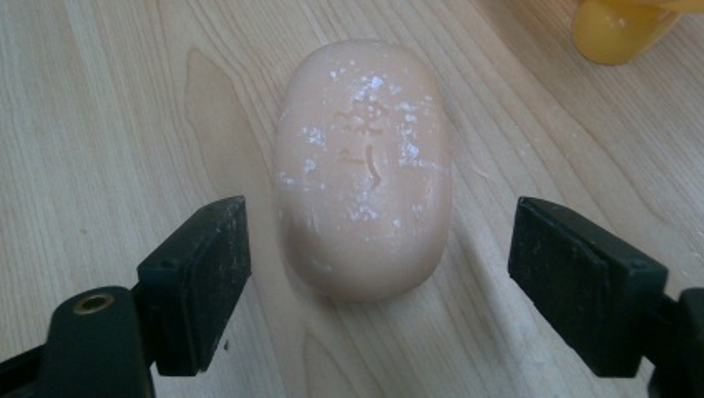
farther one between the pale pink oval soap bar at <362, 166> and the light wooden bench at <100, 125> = light wooden bench
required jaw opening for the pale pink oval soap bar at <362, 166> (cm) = 5.5
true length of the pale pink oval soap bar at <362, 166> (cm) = 8.7
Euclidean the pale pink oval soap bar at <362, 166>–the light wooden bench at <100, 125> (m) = 0.117
